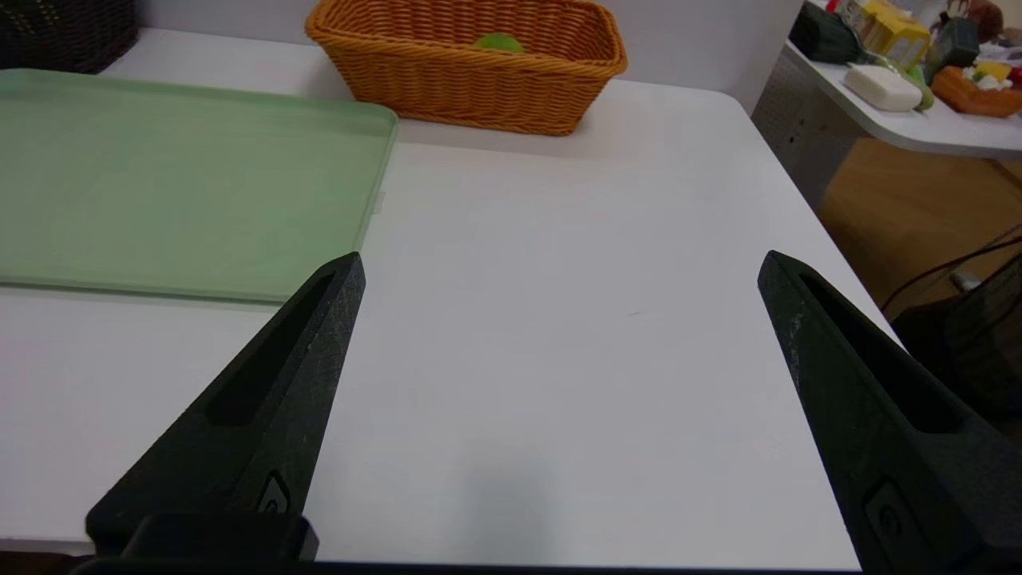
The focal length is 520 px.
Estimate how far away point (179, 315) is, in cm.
32.0
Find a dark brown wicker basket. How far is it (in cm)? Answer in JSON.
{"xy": [61, 34], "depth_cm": 47.0}
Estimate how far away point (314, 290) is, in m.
0.10
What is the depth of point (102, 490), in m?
0.24
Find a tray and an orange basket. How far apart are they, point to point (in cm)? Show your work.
Tray: at (186, 190), depth ~ 40.2 cm
Orange basket: at (395, 42), depth ~ 43.9 cm
Difference across the image ~ 20.5 cm
Depth difference = 43.9 - 40.2 = 3.7 cm
Distance = sqrt(difference across the image**2 + depth difference**2) = sqrt(20.5**2 + 3.7**2) = 20.8 cm
